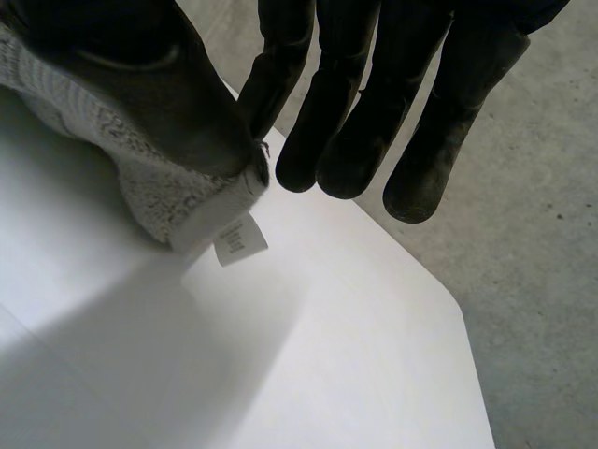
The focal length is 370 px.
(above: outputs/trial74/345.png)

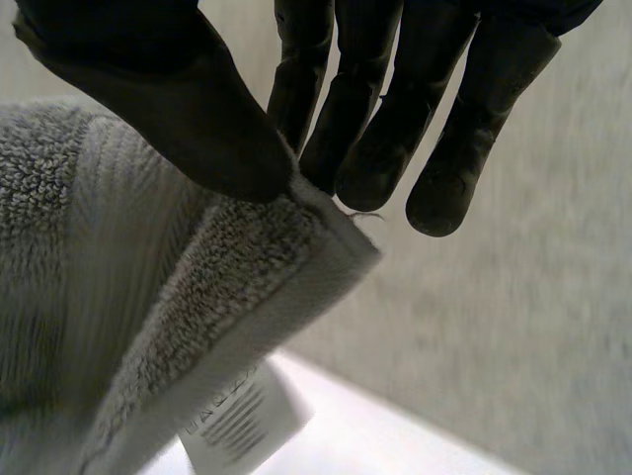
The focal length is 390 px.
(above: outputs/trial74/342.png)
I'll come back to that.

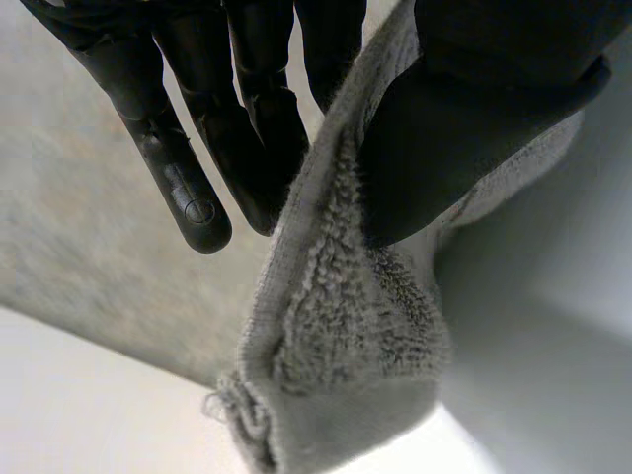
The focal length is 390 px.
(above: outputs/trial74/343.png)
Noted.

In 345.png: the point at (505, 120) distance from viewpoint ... 22.0 inches
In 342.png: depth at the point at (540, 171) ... 20.4 inches
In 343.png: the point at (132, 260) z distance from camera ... 24.1 inches
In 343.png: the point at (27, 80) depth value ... 21.6 inches
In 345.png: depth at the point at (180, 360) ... 7.8 inches
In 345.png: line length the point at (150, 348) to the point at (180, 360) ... 0.7 inches
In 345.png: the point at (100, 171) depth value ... 9.8 inches
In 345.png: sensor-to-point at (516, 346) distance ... 25.6 inches
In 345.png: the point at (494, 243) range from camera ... 24.1 inches
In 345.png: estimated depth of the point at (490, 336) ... 26.0 inches
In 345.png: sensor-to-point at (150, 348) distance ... 7.5 inches
